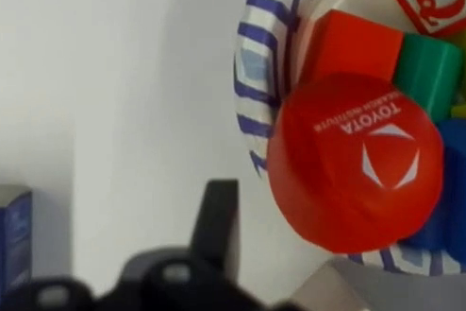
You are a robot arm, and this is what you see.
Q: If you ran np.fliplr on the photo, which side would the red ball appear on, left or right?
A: left
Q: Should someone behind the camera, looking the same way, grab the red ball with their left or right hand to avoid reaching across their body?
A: right
